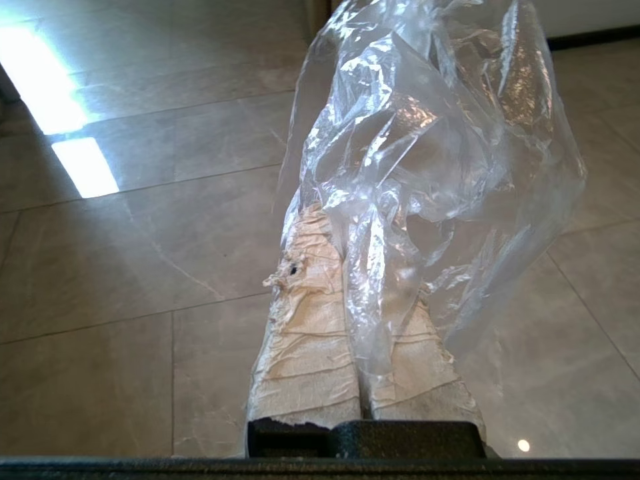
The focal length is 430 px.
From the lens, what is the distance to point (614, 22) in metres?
1.510

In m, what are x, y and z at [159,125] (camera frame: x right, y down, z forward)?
(-0.499, -0.353, 1.316)

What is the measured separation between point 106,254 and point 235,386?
1.519 feet

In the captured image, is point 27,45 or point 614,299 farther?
point 27,45

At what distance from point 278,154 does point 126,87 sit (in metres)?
0.706

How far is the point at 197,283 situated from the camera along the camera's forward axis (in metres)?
0.919

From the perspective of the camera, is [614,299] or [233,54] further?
[233,54]

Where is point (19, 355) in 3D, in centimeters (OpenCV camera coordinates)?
(-59.1, 22.7, 81.7)

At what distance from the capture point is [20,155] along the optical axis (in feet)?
4.073

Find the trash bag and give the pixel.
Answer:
[434, 153]

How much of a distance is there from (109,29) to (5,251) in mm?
1259

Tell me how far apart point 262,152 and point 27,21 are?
1.573 meters

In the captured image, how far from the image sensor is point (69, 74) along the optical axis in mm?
1560

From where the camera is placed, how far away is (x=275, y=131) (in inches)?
50.06

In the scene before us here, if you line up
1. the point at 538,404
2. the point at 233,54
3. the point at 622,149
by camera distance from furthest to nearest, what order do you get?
1. the point at 233,54
2. the point at 622,149
3. the point at 538,404

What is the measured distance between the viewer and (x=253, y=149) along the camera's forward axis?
1.216 meters

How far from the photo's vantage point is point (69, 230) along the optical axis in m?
1.035

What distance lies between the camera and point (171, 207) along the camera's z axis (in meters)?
1.073
